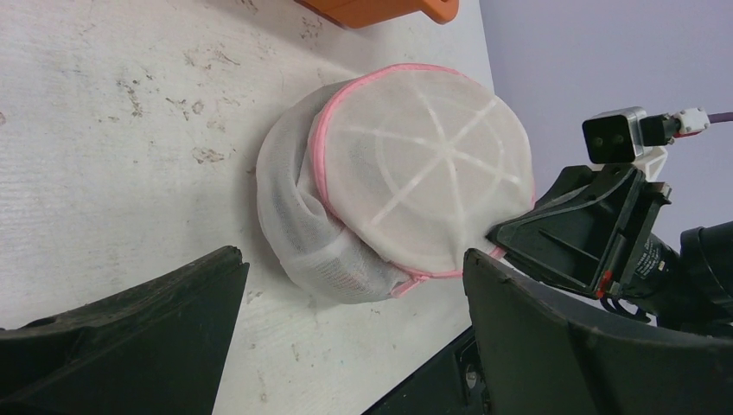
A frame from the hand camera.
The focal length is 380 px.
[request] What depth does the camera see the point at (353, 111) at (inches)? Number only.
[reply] 9
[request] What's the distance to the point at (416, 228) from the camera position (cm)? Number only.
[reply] 23
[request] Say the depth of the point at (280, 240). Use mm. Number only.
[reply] 232
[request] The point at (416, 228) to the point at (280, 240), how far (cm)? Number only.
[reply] 8
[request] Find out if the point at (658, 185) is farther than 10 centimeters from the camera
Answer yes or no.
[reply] Yes
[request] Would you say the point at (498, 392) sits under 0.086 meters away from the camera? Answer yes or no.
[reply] No
